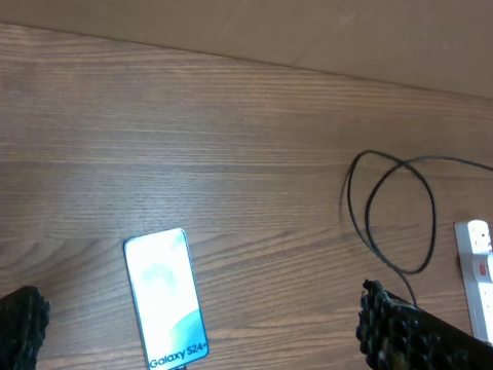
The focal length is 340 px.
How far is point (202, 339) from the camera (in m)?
0.404
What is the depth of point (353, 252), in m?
0.520
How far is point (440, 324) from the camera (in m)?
0.070
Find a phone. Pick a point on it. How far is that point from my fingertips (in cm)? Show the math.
Where the fingertips would meet: pixel (202, 303), depth ≈ 9.5 cm
Phone: pixel (172, 327), depth ≈ 39.4 cm
Forward = object depth − fingertip depth = 39.4 − 9.5 = 29.9 cm
Right of the fingertips ≈ -4.0 cm
Down from the fingertips ≈ 13.4 cm
Straight-line distance = √(forward² + right² + down²) = √(29.9² + (-4.0)² + 13.4²) = 33.0 cm
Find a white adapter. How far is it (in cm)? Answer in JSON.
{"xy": [487, 266], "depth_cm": 55.4}
